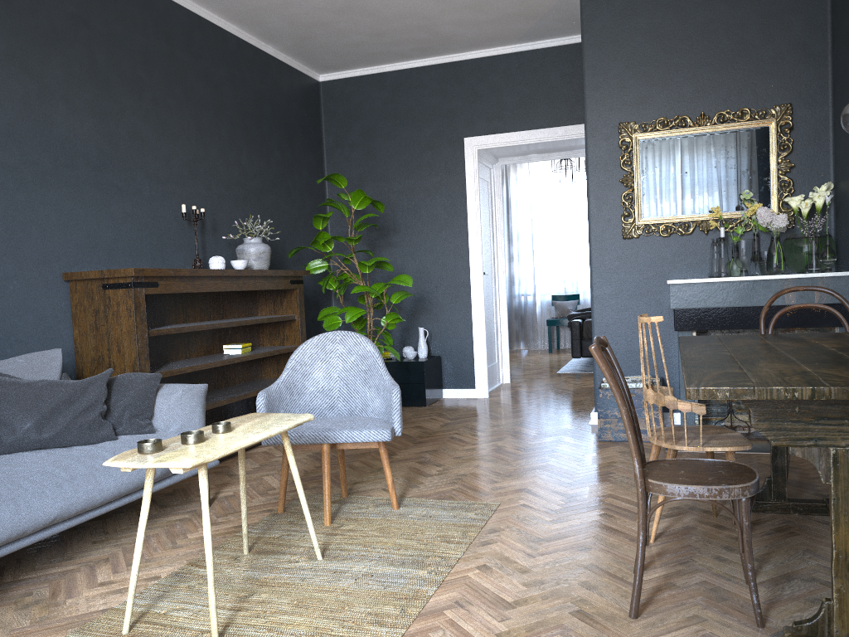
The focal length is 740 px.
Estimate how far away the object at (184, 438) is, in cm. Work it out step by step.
Endpoints: (137, 449), (231, 427)
Physical span ≈ 30.9 cm
Apparent span = √((231 − 137)² + (449 − 427)²) = 97 px
Distance from the camera = focal length × physical span ÷ apparent span = 740 × 30.9 ÷ 97 = 235.7 cm
